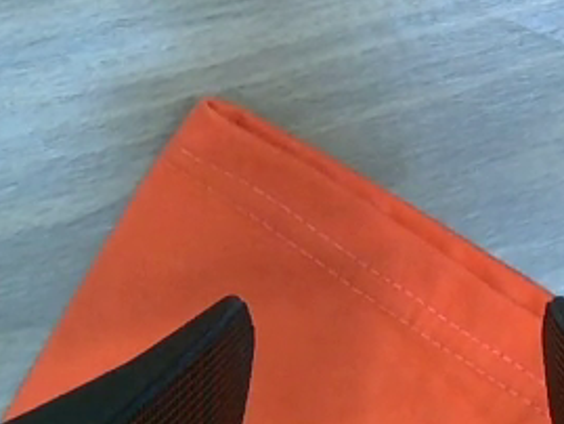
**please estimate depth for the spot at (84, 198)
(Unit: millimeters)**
190 mm

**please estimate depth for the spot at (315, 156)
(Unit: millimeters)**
190 mm

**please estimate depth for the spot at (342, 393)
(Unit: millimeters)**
203 mm

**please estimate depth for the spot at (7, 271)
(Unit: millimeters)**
192 mm

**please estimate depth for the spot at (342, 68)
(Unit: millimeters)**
186 mm

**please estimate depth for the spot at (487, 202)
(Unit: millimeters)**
195 mm

